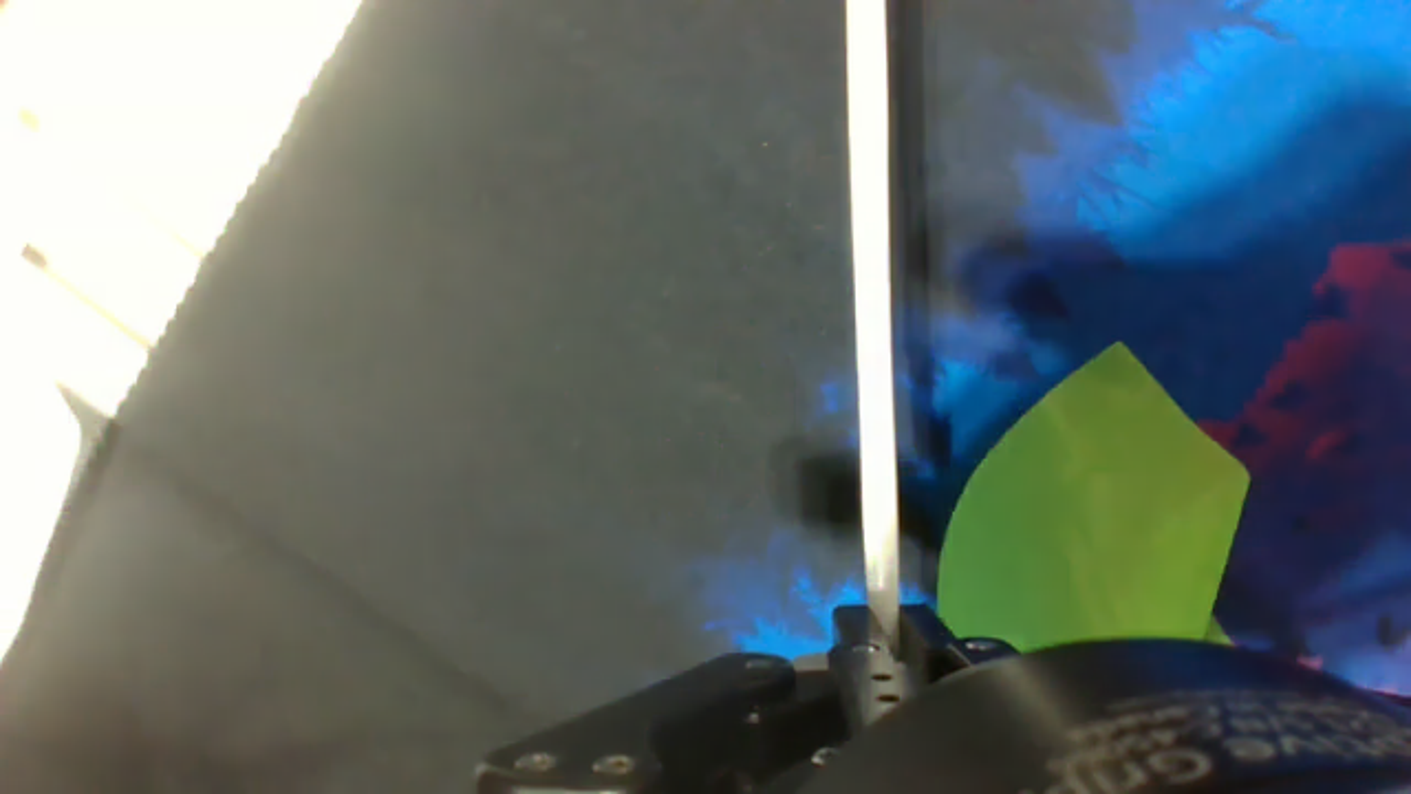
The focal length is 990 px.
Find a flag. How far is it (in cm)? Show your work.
Position in the image: (1096, 519)
Opposite edges: (969, 482), (1238, 521)
Size in the image = √((1238 - 969)² + (521 - 482)²) = 272 px
Actual size ≈ 10.0 cm
Depth = focal length · actual size / size in the image = 990 · 10.0 / 272 = 36.4 cm
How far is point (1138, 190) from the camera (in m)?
0.35
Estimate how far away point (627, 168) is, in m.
0.37
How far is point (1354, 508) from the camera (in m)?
0.36
